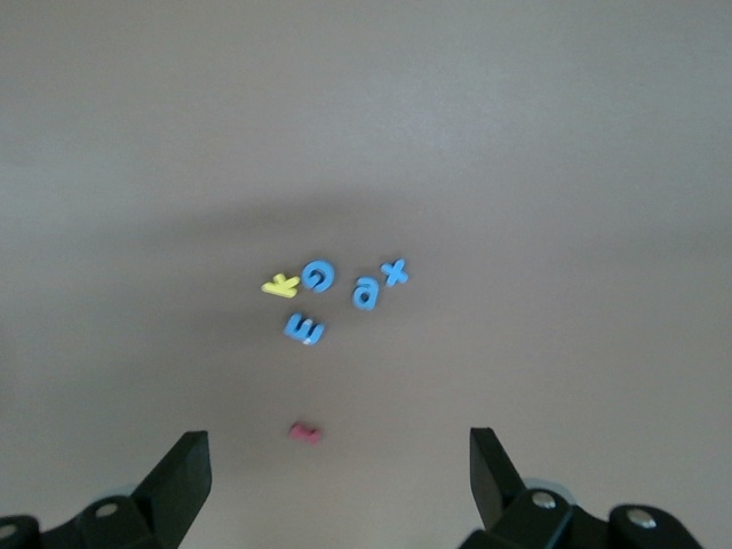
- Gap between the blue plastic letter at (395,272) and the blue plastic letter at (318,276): 48 millimetres
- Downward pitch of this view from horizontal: 76°
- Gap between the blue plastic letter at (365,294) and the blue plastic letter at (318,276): 24 millimetres
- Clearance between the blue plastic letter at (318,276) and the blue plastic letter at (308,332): 29 millimetres
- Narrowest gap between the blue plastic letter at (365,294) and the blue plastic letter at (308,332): 41 millimetres
